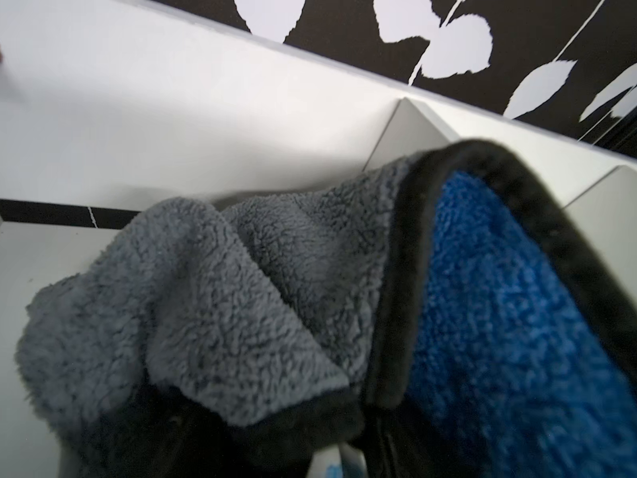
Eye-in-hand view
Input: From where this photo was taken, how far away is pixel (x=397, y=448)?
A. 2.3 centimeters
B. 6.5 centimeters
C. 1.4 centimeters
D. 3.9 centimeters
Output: B. 6.5 centimeters
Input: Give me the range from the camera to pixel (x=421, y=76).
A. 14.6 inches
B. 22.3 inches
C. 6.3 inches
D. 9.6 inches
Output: A. 14.6 inches
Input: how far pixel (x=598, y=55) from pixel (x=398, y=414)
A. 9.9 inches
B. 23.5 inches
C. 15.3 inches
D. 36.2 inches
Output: B. 23.5 inches
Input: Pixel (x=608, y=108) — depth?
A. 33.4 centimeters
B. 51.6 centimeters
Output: B. 51.6 centimeters
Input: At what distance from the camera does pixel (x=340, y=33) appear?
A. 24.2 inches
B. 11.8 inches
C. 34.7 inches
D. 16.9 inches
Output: B. 11.8 inches
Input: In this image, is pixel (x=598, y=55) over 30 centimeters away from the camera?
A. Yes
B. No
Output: A. Yes
